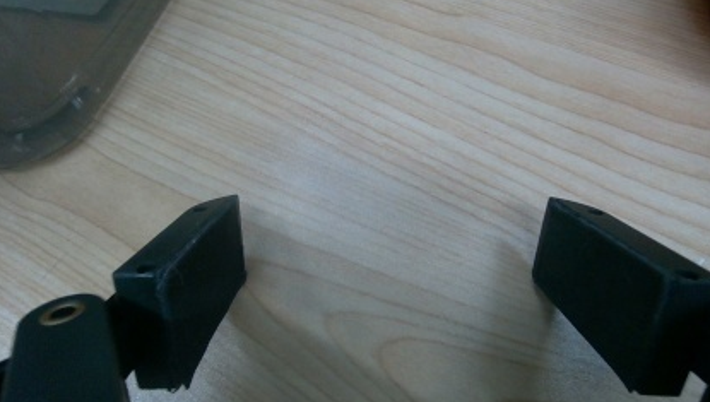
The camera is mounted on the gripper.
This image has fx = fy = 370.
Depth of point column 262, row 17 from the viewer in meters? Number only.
0.151
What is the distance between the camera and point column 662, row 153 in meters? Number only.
0.120
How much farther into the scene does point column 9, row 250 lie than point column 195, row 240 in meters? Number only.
0.036
